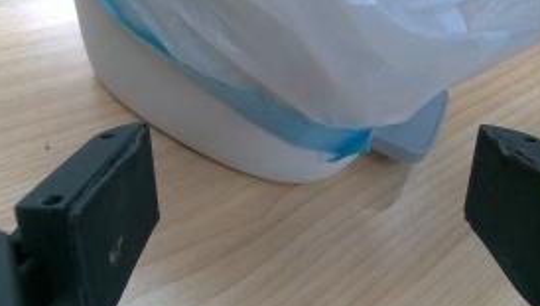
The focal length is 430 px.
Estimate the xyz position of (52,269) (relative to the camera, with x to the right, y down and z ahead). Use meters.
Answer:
(-0.036, 0.019, 0.072)

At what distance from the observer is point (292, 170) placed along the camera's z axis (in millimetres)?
220

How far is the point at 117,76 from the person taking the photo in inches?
8.81

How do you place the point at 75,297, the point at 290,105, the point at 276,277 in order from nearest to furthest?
the point at 75,297
the point at 290,105
the point at 276,277

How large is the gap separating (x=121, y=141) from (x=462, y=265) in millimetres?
195

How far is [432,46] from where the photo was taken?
4.56 inches

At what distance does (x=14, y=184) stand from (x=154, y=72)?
0.084 metres

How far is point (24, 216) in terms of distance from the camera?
70mm

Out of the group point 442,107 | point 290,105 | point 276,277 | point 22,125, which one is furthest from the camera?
point 442,107

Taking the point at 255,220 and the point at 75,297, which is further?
the point at 255,220

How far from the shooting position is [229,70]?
6.34 inches

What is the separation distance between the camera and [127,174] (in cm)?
9.2

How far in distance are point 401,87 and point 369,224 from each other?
110 mm

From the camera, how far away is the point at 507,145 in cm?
9.2

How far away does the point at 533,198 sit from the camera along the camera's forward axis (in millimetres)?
83

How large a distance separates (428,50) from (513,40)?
0.042 metres

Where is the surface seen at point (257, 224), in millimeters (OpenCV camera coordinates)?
(-6, 36, 215)

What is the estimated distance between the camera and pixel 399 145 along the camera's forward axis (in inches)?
8.91

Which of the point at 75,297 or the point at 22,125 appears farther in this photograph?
the point at 22,125

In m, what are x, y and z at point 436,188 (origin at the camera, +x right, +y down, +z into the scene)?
(0.099, 0.021, 0.251)

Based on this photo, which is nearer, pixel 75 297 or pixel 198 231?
pixel 75 297

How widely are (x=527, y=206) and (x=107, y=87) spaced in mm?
220

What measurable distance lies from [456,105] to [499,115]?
0.114ft
